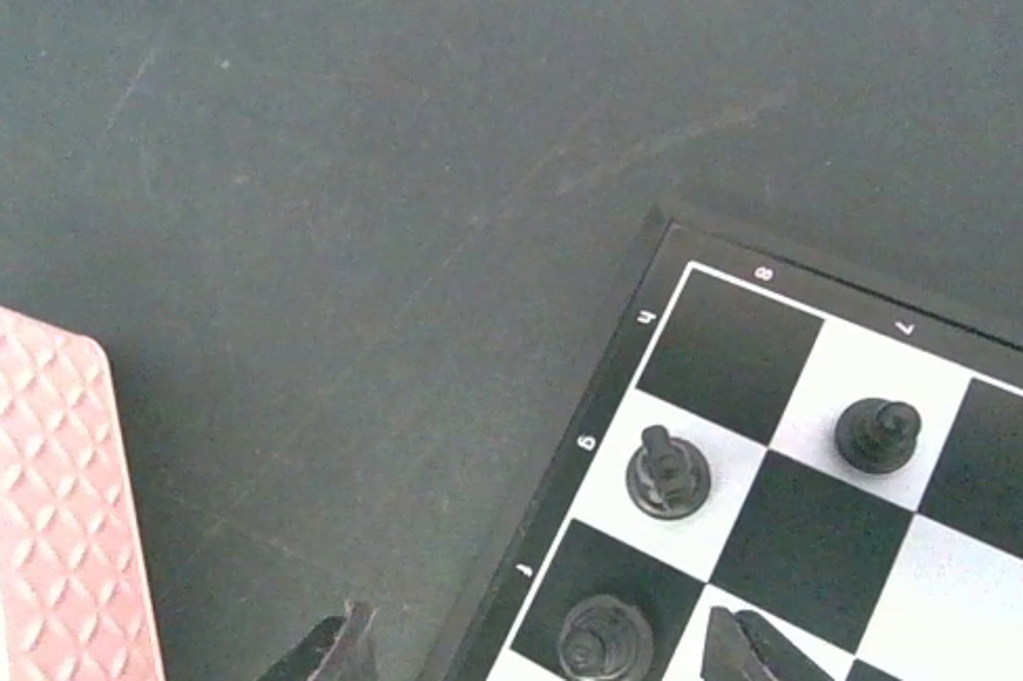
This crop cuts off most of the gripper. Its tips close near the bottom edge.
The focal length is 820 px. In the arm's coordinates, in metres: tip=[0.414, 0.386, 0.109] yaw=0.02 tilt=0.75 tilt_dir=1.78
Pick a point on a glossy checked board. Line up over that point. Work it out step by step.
Glossy checked board: at (996, 589)
Spot straight below the gripper: (601, 634)
Error right in the image ≈ 0.077 m
Error up in the image ≈ 0.008 m
Image right, in the arm's axes = (cos(yaw), sin(yaw)) = (cos(0.02), sin(0.02)) = (1.000, 0.020)
Image up, in the arm's axes = (-sin(yaw), cos(yaw)) = (-0.020, 1.000)
Move = error right · image right + error up · image up = 0.077 · (1.000, 0.020) + 0.008 · (-0.020, 1.000) = (0.077, 0.010) m
Target = tip + move = (0.414, 0.386) + (0.077, 0.010) = (0.491, 0.396) m
Distance to move = √(0.077² + 0.010²) = 0.078 m
Lined up before moving (within 0.02 m)? 0.078 ≥ 0.02, so no
